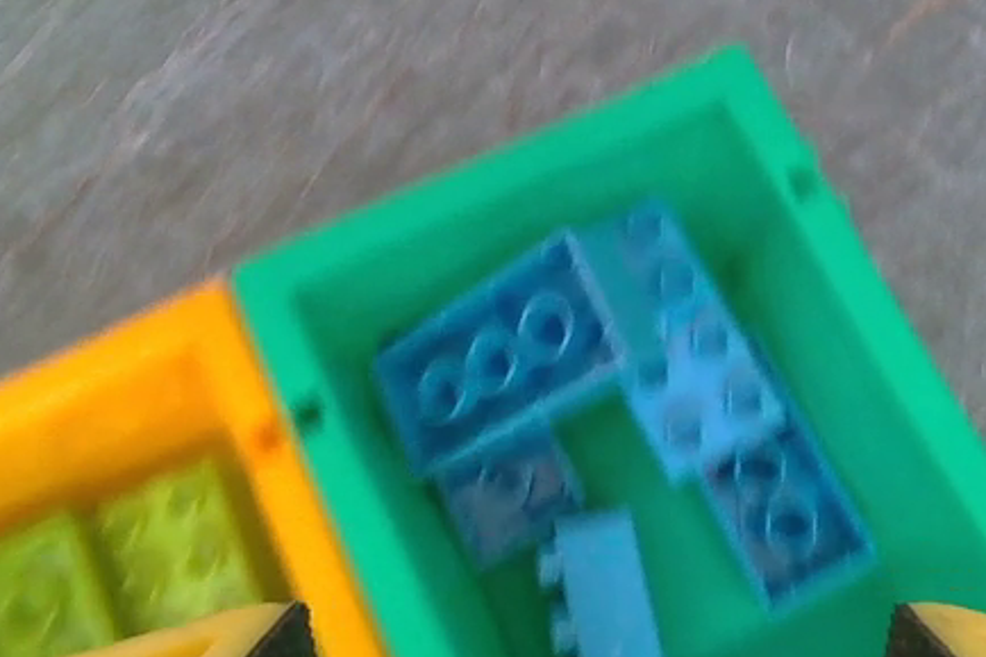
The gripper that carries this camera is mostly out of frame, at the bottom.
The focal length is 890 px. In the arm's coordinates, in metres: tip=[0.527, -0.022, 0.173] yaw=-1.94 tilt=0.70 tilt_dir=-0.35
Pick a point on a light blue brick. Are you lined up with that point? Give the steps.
Light blue brick: pixel (519, 351)
Where the gripper would land if lowered straight down: (606, 584)
Error right in the picture ≈ -0.019 m
Error up in the picture ≈ 0.051 m
Picture right, in the arm's axes = (cos(yaw), sin(yaw)) = (cos(-1.94), sin(-1.94)) = (-0.361, -0.933)
Picture up, in the arm's axes = (-sin(yaw), cos(yaw)) = (0.933, -0.361)
Move = error right × picture right + error up × picture up = -0.019 × (-0.361, -0.933) + 0.051 × (0.933, -0.361) = (0.054, -0.001) m
Goal = tip + move = (0.527, -0.022) + (0.054, -0.001) = (0.581, -0.023) m
Distance to move = √(0.054² + (-0.001)²) = 0.054 m
Lined up (within 0.02 m)? 0.054 ≥ 0.02, so no
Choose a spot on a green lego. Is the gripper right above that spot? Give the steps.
Green lego: pixel (28, 603)
Where the gripper would land if lowered straight down: (606, 584)
Error right in the picture ≈ -0.140 m
Error up in the picture ≈ -0.006 m
Picture right, in the arm's axes = (cos(yaw), sin(yaw)) = (cos(-1.94), sin(-1.94)) = (-0.361, -0.933)
Picture up, in the arm's axes = (-sin(yaw), cos(yaw)) = (0.933, -0.361)
Move = error right × picture right + error up × picture up = -0.140 × (-0.361, -0.933) + (-0.006) × (0.933, -0.361) = (0.045, 0.133) m
Goal = tip + move = (0.527, -0.022) + (0.045, 0.133) = (0.572, 0.111) m
Distance to move = √(0.045² + 0.133²) = 0.140 m
Lined up (within 0.02 m)? 0.140 ≥ 0.02, so no
